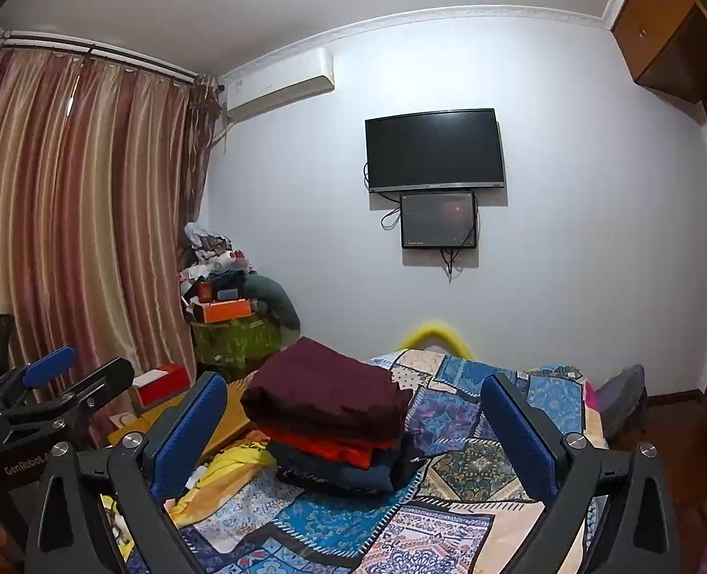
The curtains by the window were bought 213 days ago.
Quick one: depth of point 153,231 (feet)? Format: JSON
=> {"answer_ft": 5.2}
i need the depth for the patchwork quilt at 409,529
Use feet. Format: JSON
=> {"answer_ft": 1.2}
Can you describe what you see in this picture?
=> A stack of folded dark and red fabric sits on a bed with a patchwork-patterned cover, in a room with striped curtains, a wall-mounted screen and an air conditioner, with gripper jaws in the foreground.
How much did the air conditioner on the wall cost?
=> I can't tell from the photo.
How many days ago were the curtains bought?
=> The curtains were bought 213 days ago.
